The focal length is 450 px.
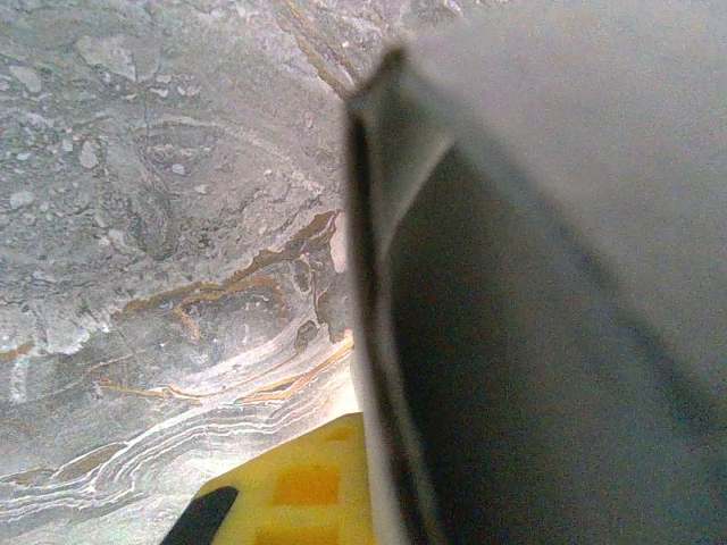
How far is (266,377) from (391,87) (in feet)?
0.31

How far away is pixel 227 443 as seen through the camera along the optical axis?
135mm

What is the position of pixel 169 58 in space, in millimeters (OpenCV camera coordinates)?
(-44, -48, 98)

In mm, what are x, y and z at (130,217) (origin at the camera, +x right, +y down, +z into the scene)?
(-56, -13, 103)

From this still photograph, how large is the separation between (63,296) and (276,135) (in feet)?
0.21

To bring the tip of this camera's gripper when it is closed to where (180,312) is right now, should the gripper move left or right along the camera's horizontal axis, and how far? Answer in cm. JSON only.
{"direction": "left", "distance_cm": 5.1}

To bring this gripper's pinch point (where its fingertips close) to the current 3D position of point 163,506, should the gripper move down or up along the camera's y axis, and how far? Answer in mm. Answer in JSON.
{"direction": "down", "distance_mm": 34}

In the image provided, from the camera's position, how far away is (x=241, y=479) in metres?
0.07

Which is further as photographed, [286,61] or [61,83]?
[286,61]

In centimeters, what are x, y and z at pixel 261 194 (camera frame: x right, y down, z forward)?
(-2.8, -2.1, 11.8)

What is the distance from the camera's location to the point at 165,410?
0.400ft

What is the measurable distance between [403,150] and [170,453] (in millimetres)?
114

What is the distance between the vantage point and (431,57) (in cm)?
13.4

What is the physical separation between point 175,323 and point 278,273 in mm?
30

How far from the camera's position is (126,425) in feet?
0.39

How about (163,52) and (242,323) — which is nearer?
(163,52)

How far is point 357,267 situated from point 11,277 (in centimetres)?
8.9

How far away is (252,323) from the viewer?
128 mm

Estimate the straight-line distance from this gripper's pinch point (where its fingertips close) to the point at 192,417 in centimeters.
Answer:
6.2

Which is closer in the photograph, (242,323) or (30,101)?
(30,101)

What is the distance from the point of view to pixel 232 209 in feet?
0.38

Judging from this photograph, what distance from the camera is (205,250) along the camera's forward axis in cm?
11.5

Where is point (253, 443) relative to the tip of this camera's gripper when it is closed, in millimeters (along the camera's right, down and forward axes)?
(-38, 19, 47)

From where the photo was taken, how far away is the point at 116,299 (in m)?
0.11

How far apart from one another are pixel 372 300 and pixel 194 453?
7.1 cm
